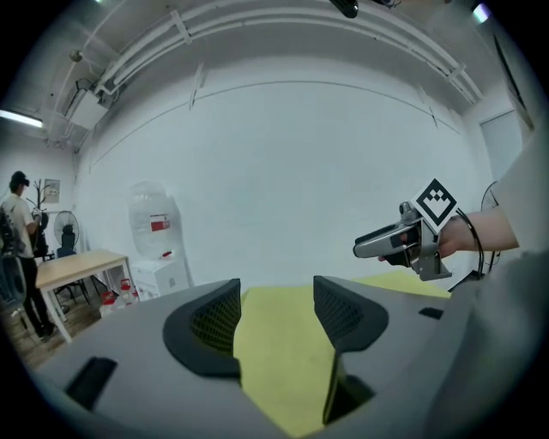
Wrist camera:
point column 206, row 273 depth (from camera) (millimeters): 822
point column 190, row 174 observed depth (millimeters): 795
distance camera to point column 280, row 246 (millimeters): 786
viewer distance to point column 315, row 157 (millimeters): 741
